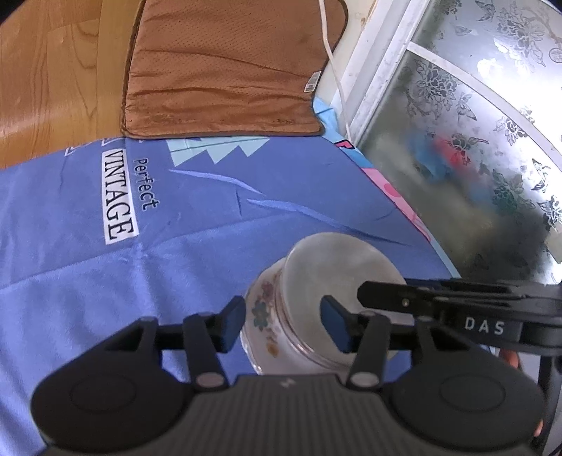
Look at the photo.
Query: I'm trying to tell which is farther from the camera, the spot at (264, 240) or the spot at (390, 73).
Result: the spot at (390, 73)
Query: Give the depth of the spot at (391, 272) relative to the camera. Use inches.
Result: 6.7 in
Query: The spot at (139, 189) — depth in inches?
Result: 10.1 in
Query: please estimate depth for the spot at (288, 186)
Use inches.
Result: 12.9 in
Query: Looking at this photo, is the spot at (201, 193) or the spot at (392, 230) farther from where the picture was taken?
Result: the spot at (392, 230)
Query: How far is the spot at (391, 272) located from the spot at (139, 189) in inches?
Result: 10.4 in
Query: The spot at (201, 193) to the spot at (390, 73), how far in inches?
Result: 19.1 in
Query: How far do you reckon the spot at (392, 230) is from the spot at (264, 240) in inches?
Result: 7.1 in
